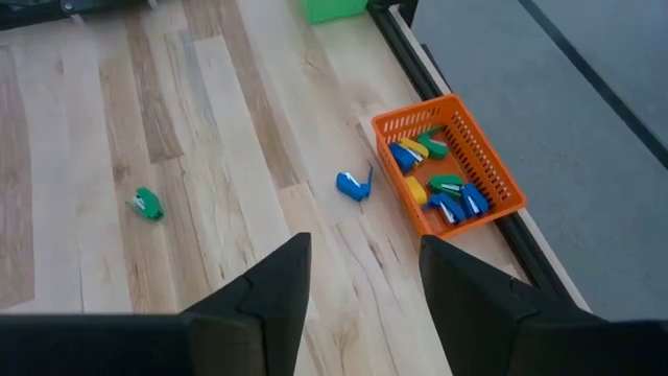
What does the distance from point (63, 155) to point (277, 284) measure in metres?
0.465

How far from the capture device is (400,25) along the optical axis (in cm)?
50.5

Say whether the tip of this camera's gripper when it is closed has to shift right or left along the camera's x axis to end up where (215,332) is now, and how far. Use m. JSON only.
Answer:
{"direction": "left", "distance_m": 0.025}

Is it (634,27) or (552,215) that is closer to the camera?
(552,215)

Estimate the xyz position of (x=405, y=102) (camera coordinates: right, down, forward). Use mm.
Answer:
(97, -118, 461)

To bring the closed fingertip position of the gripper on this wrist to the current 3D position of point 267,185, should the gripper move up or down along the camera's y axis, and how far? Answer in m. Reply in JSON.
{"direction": "up", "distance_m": 0.023}

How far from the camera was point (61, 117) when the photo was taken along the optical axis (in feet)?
1.406

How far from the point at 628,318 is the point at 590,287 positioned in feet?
0.480

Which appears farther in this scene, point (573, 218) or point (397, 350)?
point (573, 218)

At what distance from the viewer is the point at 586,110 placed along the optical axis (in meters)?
1.564

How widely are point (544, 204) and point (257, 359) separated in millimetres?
1556

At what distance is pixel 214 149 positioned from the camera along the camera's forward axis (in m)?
0.419

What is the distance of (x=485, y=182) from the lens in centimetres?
38.8

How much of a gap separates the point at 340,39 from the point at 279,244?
32.2 cm

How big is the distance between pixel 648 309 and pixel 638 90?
105.9 centimetres

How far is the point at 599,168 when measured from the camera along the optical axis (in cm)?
143.5

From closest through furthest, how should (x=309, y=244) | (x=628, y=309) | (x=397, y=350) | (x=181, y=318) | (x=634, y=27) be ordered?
(x=181, y=318)
(x=309, y=244)
(x=397, y=350)
(x=628, y=309)
(x=634, y=27)

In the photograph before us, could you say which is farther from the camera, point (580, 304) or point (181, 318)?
point (580, 304)

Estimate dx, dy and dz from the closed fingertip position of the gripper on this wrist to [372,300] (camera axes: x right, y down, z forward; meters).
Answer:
(0.029, 0.097, 0.245)

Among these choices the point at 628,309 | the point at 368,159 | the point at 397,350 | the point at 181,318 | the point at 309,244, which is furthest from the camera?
the point at 628,309

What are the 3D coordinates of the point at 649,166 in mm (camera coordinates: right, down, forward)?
(1359, -99, 1449)

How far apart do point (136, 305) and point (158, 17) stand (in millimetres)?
419

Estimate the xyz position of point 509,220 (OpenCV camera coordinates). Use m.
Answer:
(0.200, 0.036, 0.385)

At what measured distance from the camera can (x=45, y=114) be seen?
429 mm

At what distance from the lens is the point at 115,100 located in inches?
17.44

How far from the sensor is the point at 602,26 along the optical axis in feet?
5.912

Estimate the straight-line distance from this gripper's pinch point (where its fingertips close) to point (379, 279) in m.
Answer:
0.268
